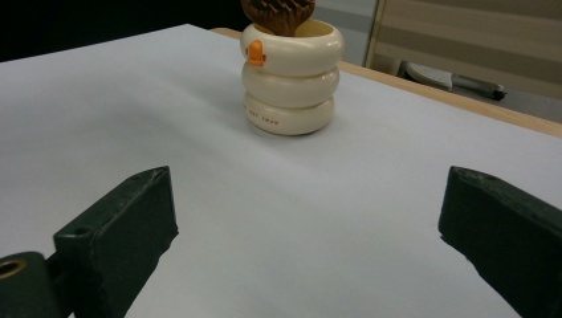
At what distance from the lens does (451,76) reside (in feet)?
5.91

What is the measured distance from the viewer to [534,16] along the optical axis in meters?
1.02

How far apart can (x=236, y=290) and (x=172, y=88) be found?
0.30 meters

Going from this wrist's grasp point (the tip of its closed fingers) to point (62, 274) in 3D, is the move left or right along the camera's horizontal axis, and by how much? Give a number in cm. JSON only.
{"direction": "left", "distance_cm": 5.1}

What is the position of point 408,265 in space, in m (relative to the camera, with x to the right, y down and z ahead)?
(0.086, 0.072, 0.192)

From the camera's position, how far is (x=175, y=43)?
53.5 cm

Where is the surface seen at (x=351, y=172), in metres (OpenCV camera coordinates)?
(0.065, 0.013, 0.265)

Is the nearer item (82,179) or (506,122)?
(82,179)

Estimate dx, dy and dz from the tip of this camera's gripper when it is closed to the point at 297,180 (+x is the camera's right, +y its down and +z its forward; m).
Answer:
(0.006, 0.013, 0.142)

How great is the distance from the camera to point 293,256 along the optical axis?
195mm

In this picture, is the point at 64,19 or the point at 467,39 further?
the point at 467,39

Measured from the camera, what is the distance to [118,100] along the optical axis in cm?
35.6

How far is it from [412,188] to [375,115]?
0.412ft

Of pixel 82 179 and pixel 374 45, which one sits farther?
pixel 374 45

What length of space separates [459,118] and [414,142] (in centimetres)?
9.4

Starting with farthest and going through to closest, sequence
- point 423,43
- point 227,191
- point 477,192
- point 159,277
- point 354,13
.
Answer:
point 354,13, point 423,43, point 227,191, point 159,277, point 477,192

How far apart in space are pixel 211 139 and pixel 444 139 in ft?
0.82

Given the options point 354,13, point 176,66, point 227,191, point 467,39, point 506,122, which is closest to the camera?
point 227,191

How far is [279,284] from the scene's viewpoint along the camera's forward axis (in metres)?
0.18

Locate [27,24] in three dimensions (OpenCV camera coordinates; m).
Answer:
(-0.663, -0.352, 0.751)

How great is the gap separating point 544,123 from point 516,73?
39.59 inches

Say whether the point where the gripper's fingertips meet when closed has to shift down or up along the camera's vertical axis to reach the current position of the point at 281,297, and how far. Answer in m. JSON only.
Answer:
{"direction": "down", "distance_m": 0.077}

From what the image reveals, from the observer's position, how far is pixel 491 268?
7.5cm

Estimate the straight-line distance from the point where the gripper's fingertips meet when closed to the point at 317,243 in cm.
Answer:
10.8

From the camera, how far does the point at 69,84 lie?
385 millimetres

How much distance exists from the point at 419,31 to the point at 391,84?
1.03m

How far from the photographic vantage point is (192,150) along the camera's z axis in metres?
0.28
